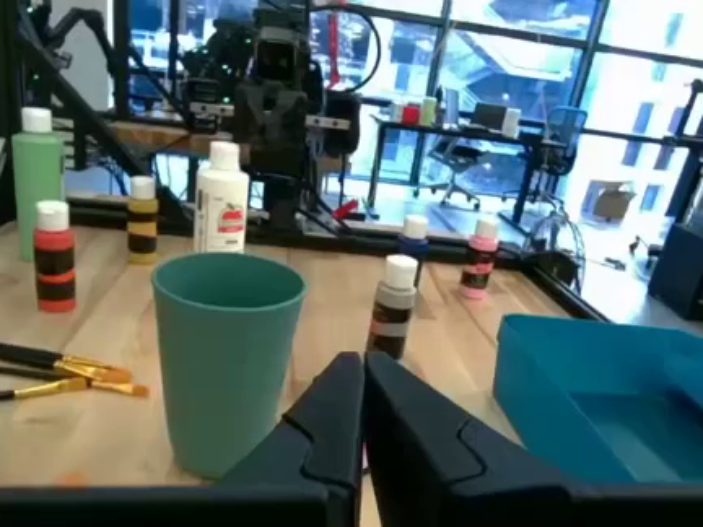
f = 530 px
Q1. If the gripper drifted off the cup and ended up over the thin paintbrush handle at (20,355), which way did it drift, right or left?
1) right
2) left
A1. 2

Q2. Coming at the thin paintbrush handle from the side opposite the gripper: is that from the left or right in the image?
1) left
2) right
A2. 1

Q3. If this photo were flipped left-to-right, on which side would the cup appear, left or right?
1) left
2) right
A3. 2

